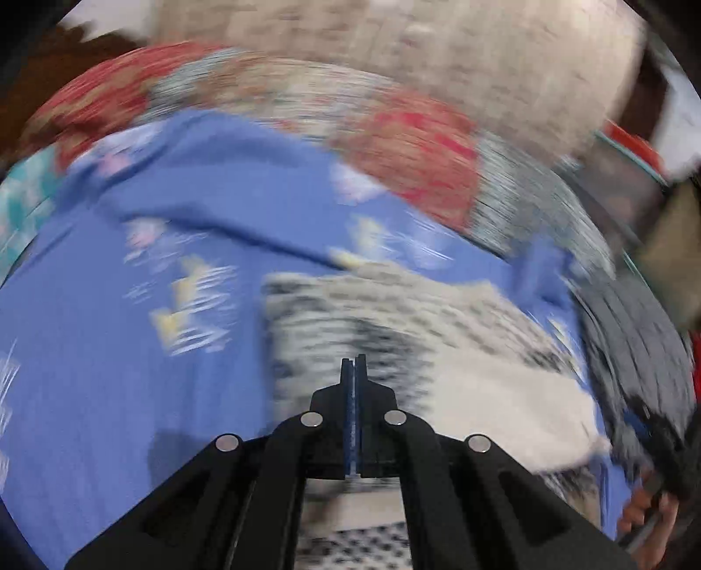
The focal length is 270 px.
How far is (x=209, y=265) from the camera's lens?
0.274 metres

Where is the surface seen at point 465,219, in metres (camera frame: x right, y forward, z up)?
(0.194, 0.416, 0.133)

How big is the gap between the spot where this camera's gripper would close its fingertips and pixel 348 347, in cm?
7.6

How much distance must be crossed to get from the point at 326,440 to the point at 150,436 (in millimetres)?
183

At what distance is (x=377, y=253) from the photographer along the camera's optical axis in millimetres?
339

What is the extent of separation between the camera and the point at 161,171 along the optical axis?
0.998ft

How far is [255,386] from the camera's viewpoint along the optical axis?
0.674 ft

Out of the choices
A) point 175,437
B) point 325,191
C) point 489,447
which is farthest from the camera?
point 325,191

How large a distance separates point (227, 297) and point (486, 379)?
0.257 m

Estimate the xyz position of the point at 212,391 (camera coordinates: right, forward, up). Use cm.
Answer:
(-11.2, 18.8, -7.5)

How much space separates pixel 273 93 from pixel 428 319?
0.429m

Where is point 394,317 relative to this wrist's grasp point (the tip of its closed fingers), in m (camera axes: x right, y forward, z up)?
(0.041, 0.122, 0.016)

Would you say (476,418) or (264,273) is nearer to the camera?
(476,418)

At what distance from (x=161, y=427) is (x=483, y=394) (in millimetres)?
263

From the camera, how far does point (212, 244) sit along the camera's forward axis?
291mm

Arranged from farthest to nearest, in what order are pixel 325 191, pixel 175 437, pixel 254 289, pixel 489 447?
pixel 325 191 > pixel 254 289 > pixel 175 437 > pixel 489 447

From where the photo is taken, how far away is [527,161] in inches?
19.04

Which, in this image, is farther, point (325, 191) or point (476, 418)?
point (325, 191)

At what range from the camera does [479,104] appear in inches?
32.29

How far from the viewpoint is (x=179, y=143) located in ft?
1.025

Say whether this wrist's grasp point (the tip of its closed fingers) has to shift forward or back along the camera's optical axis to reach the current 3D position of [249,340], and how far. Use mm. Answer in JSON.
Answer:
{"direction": "forward", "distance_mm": 100}

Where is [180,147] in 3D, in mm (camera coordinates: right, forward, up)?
(-269, 313, 237)

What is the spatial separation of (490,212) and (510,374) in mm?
325

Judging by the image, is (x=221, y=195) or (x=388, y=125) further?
(x=388, y=125)

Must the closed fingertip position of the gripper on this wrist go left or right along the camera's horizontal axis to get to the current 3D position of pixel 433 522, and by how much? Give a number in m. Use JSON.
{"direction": "right", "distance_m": 0.018}

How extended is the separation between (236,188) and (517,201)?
490 millimetres

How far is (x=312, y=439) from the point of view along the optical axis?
73mm
